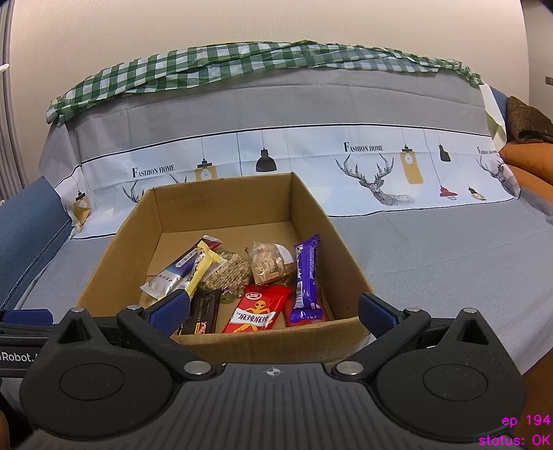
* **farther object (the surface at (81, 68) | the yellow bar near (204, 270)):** surface at (81, 68)
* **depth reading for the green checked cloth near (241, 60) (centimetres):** 61.3
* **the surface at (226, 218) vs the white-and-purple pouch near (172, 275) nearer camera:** white-and-purple pouch near (172, 275)
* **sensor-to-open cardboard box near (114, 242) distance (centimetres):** 30.2
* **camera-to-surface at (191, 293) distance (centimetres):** 30.5
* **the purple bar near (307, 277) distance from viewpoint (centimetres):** 30.9
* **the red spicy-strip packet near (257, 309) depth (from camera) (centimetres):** 31.5
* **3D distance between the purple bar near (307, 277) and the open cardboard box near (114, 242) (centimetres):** 25.9
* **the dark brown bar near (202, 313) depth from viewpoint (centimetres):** 29.1
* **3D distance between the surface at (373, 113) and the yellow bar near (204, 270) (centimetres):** 68.4
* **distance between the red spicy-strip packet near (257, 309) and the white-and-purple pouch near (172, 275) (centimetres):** 12.8
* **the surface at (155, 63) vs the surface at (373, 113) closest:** surface at (155, 63)
